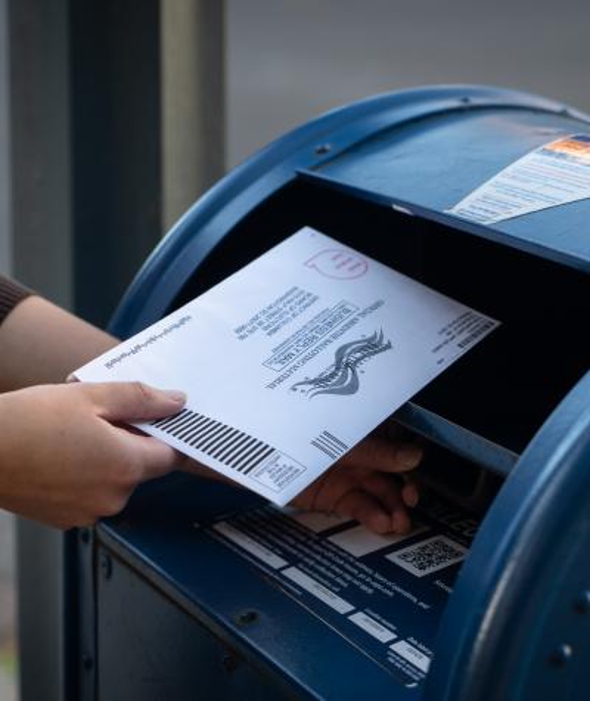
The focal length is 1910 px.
- Report the depth value at the printed instruction label at (362,574). Reply in plain English.
- From the look of it, the printed instruction label at (362,574) is 106.3 centimetres from the camera.
- How much distance lies between the printed instruction label at (362,574) and the white envelope at (294,360), point to point? Reply in plain English.
- The 3D distance between the printed instruction label at (362,574) and the white envelope at (294,360) comes to 12.6 centimetres.
- In this photo, does the spot at (145,493) lie less than 240 centimetres from the point the shot was taken from? (Y/N)
- Y
